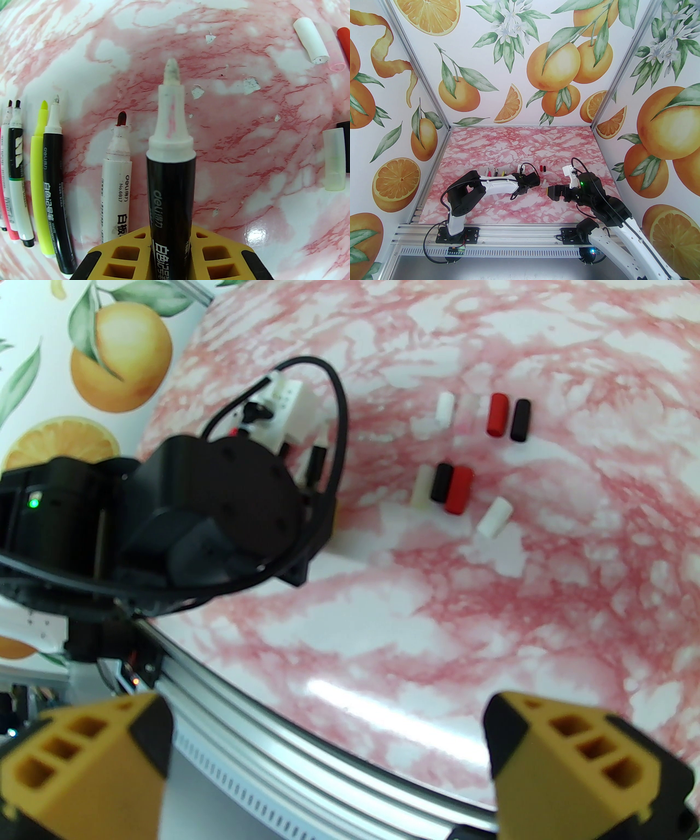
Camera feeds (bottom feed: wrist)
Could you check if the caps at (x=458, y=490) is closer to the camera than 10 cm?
no
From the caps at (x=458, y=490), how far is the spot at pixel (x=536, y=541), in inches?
Roughly 2.9 in.
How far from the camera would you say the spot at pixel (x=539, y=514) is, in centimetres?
Depth: 24.2 cm.
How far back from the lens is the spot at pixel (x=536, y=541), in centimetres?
The camera is 23.9 cm from the spot at pixel (x=536, y=541).
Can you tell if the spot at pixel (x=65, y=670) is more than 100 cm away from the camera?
no
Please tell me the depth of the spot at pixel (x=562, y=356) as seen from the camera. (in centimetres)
I'd estimate 24.8 cm.
